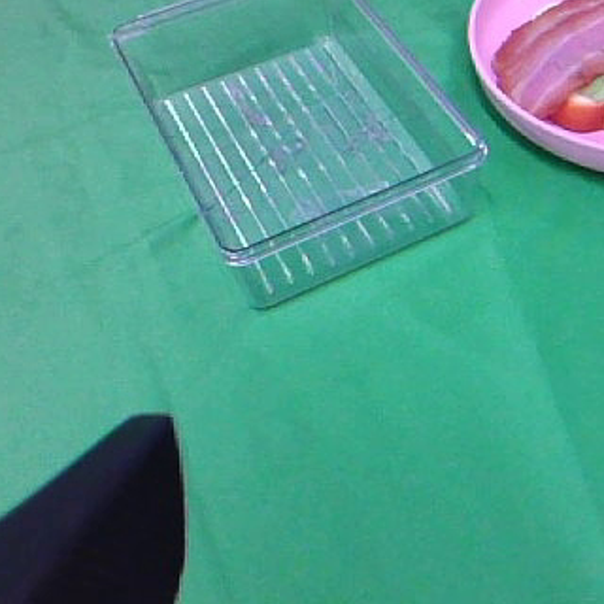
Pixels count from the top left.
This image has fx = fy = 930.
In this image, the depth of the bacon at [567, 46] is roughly 505 mm.
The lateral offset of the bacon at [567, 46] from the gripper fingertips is 82 mm to the right.
